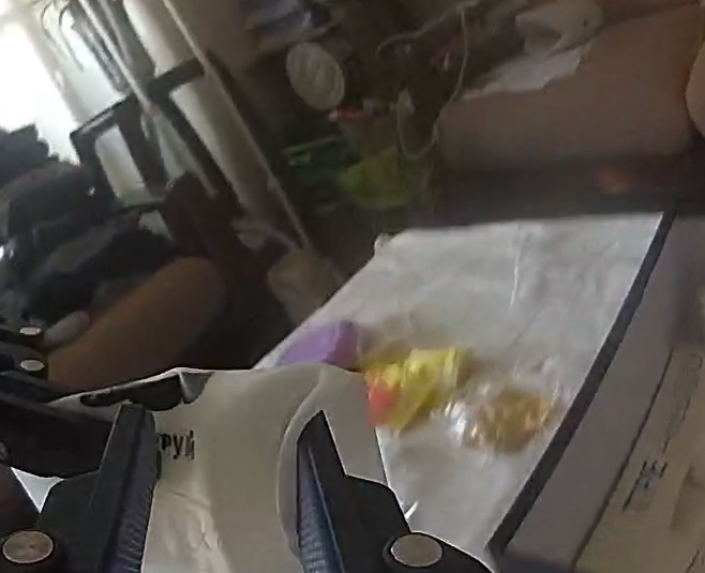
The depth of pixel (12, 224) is 1.25 metres.
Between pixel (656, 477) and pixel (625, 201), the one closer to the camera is pixel (656, 477).
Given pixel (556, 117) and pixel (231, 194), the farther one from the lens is pixel (231, 194).
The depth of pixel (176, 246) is 1.38 metres.
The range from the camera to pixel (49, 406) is 0.14 metres.
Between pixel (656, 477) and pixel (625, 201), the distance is 0.96 metres.
